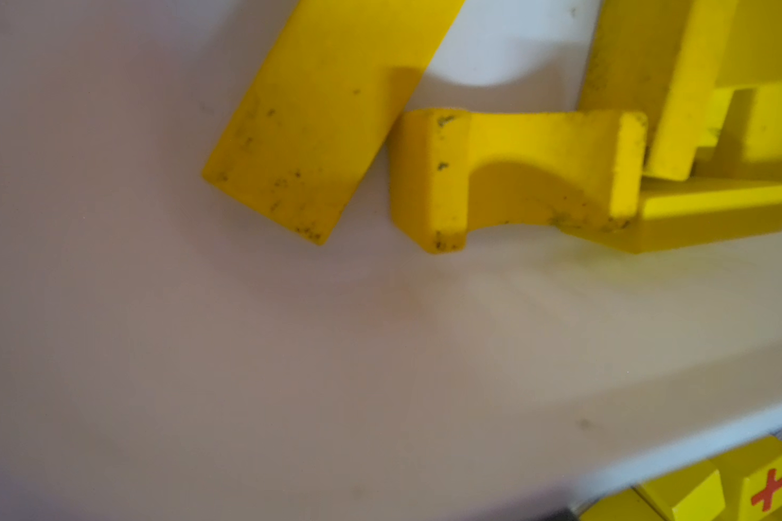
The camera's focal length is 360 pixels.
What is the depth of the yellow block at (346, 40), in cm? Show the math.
True size ≈ 2.8 cm
Opposite edges: (294, 11), (417, 81)
Size in the image = √((417 − 294)² + (81 − 11)²) = 142 px
Depth = focal length × true size ÷ size in the image = 360 × 2.8 ÷ 142 = 7.1 cm
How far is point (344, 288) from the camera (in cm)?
8.9
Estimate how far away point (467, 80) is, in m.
0.096
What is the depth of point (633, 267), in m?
0.101
